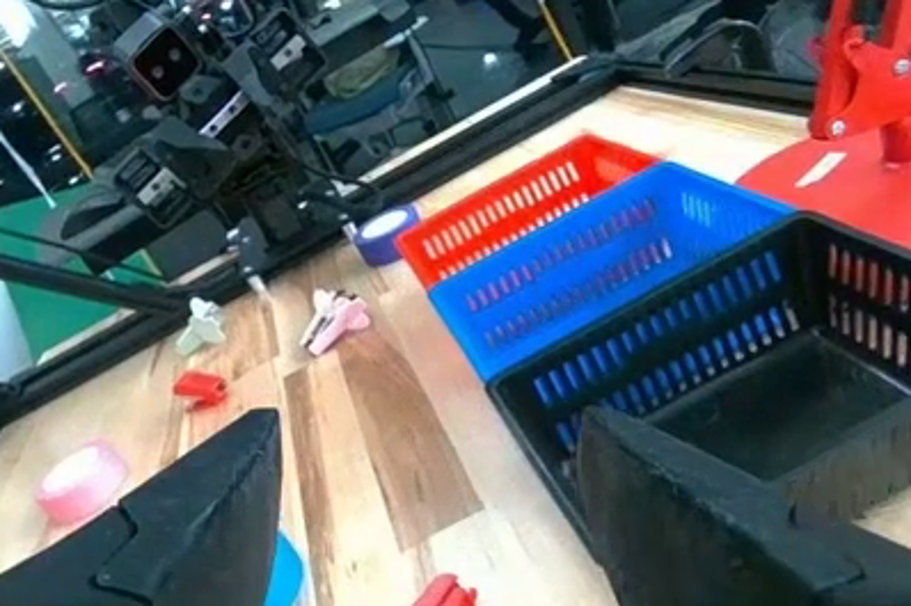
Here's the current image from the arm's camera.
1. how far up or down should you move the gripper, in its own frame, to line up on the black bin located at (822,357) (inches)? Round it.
down 3 inches
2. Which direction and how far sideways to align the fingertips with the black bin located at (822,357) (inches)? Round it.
right 7 inches
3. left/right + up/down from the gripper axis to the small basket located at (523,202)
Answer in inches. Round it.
right 4 inches, down 2 inches
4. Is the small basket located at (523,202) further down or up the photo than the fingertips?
up
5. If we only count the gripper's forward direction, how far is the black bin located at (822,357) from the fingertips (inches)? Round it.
7 inches
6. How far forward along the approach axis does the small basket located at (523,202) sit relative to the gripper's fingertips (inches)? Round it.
17 inches
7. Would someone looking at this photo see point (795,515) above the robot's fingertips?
no
